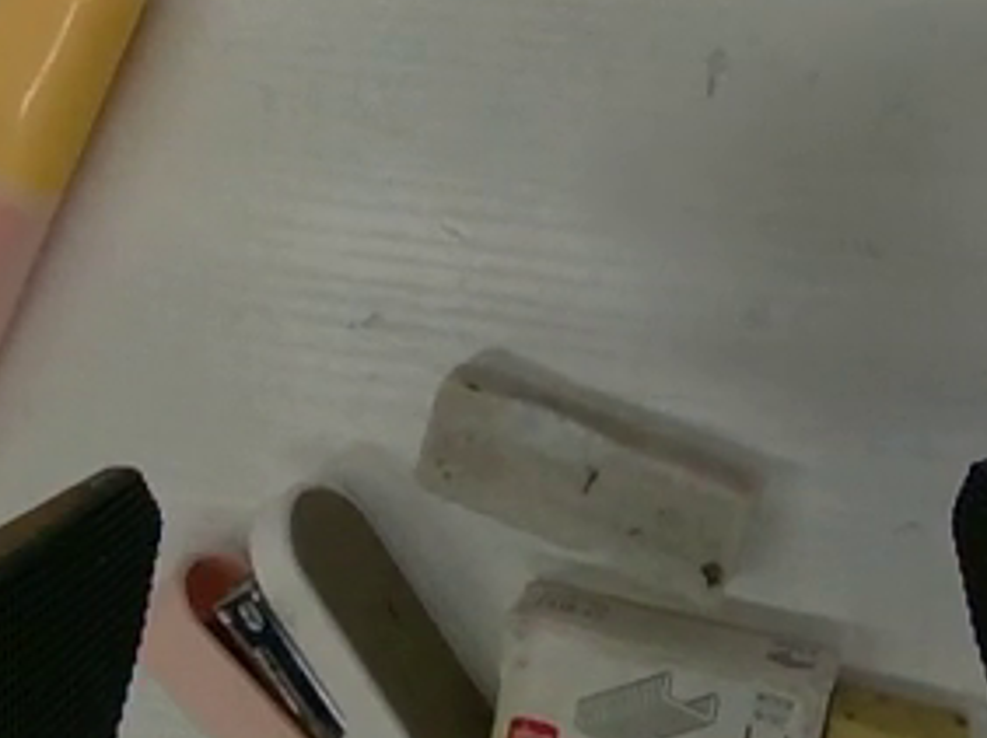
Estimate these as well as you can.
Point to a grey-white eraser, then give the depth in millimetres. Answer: (593, 470), 219 millimeters
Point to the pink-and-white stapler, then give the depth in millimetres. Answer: (309, 673), 231 millimeters
